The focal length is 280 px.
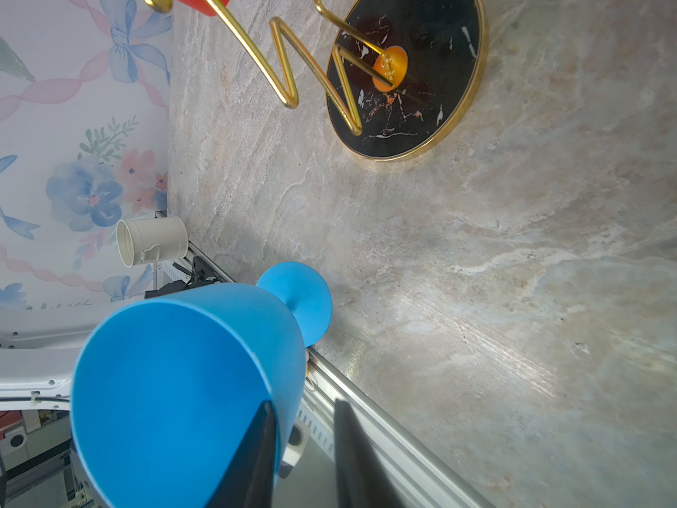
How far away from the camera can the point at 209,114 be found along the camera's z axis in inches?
19.10

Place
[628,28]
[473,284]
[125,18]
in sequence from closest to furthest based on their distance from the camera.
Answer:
[628,28] < [473,284] < [125,18]

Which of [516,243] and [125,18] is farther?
[125,18]

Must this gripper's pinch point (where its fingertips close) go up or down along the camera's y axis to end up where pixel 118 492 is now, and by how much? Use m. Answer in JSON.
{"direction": "down", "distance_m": 0.034}

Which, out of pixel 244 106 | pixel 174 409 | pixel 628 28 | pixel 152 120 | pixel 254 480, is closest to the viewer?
pixel 254 480

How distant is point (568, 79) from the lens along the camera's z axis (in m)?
0.230

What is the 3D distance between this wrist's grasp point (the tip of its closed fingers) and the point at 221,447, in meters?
0.067

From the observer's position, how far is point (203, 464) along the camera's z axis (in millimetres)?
121

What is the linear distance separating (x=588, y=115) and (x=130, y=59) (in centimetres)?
71.5

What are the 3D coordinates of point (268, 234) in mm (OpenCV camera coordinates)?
(-115, -29, 444)

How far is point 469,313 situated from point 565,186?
125mm

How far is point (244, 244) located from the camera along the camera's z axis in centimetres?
48.2

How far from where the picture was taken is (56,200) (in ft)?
1.661

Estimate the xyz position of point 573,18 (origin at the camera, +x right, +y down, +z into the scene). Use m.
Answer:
(0.163, -0.155, 0.224)

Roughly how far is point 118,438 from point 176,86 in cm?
62.2

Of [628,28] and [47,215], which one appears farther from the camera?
[47,215]

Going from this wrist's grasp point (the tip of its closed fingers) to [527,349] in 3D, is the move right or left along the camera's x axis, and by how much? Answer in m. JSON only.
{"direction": "right", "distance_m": 0.176}

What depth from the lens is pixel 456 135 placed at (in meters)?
0.276

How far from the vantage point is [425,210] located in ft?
0.991

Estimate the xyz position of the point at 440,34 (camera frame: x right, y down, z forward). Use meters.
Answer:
(0.083, -0.172, 0.251)

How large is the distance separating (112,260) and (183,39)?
0.495 m

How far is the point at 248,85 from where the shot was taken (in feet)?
1.373

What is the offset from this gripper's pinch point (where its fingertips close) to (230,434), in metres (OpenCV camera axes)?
(-0.041, 0.034, 0.042)

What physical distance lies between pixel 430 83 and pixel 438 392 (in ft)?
0.948

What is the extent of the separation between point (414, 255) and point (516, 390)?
145 mm

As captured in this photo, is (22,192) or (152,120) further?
(152,120)

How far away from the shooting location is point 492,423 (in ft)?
0.978
